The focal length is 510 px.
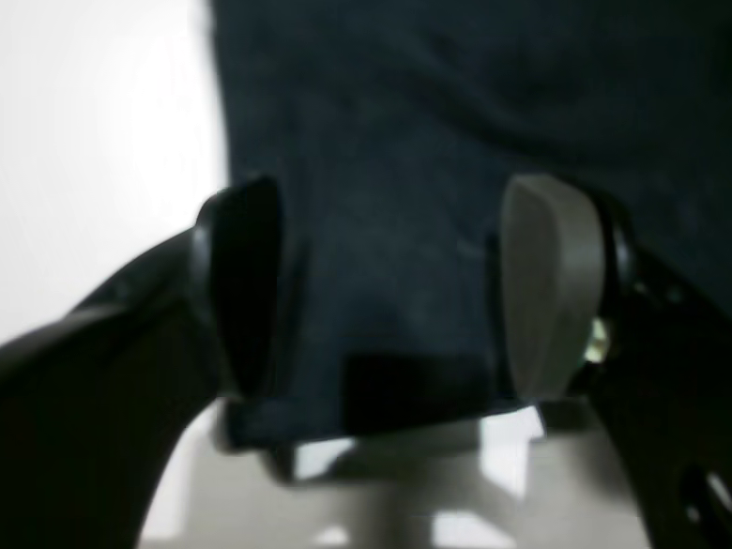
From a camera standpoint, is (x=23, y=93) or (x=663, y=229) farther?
(x=23, y=93)

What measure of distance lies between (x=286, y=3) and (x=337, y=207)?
0.087 metres

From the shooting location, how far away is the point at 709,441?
0.062 m

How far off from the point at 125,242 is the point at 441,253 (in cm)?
11.1

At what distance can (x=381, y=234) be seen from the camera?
0.545ft

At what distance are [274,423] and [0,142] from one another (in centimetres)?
15.7

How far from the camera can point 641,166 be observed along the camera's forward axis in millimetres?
153

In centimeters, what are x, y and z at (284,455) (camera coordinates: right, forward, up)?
(-2.4, 15.7, -5.4)

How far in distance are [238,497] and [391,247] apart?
8.9cm

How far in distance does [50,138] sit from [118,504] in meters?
0.178

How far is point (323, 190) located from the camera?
0.174 m

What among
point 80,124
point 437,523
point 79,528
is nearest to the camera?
point 79,528

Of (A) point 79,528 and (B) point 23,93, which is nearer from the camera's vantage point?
(A) point 79,528

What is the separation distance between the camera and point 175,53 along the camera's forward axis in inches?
7.85

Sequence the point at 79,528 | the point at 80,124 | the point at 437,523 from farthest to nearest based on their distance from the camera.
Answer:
the point at 80,124
the point at 437,523
the point at 79,528

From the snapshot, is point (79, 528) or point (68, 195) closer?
point (79, 528)

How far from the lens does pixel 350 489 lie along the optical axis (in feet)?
0.497

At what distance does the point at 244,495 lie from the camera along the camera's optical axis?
0.158 m

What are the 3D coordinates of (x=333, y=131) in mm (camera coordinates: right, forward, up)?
(-11, 178, 50)

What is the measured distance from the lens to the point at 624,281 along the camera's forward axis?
0.072 meters

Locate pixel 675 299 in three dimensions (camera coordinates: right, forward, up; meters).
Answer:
(0.043, 0.068, -0.004)

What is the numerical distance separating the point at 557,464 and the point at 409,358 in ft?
0.168

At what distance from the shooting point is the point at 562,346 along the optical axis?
0.255 ft
